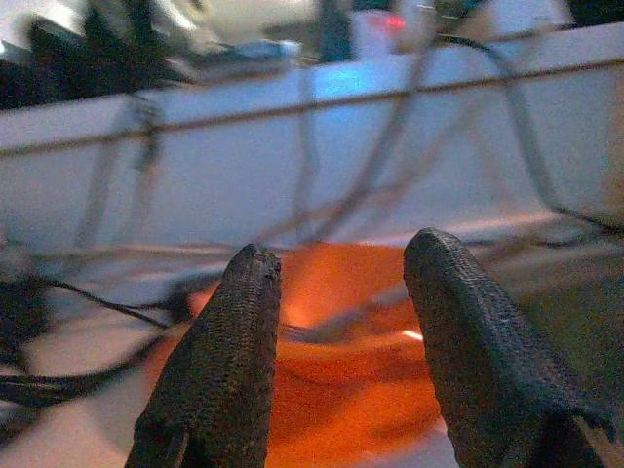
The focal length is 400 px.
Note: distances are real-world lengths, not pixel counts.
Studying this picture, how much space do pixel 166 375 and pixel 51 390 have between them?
302 mm

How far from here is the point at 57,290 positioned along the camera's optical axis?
17.86 inches

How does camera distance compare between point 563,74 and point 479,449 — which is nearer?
point 479,449

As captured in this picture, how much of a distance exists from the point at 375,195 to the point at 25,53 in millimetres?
433

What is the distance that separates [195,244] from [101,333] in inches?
5.39

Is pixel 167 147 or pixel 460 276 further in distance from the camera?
pixel 167 147

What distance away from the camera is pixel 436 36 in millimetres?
405

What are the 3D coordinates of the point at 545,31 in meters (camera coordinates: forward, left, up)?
(0.384, -0.227, 0.204)

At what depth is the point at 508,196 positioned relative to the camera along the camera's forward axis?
468mm

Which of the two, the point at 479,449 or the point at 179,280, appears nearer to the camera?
the point at 479,449

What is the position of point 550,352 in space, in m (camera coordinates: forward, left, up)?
(0.061, -0.036, -0.018)

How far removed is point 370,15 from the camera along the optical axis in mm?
447

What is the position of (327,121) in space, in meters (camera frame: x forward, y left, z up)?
(0.422, -0.013, 0.125)

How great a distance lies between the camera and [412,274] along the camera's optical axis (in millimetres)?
97

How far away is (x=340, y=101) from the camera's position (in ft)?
1.347

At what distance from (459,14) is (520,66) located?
0.281ft

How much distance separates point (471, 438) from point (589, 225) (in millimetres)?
493

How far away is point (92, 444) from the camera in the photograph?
0.795 ft

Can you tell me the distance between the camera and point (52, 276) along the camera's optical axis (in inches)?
17.75

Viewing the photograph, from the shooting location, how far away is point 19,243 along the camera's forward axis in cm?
43.4
